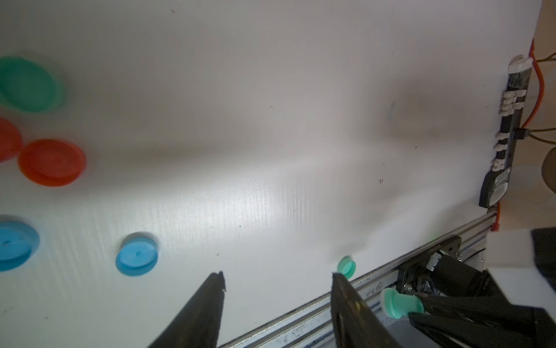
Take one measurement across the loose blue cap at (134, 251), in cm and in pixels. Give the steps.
Actual span ≈ 2.8 cm
Edges: (129, 240), (145, 273)
Span in pixels = √((145 - 129)² + (273 - 240)²) = 37 px
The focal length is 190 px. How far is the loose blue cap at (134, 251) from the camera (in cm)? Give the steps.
Distance = focal length × actual span / span in pixels = 190 × 2.8 / 37 = 14.4 cm
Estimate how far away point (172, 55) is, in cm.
13.2
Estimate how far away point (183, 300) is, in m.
0.172
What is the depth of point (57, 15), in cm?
10.6
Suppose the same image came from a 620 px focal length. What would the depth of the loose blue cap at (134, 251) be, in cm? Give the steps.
Distance = focal length × actual span / span in pixels = 620 × 2.8 / 37 = 46.9 cm
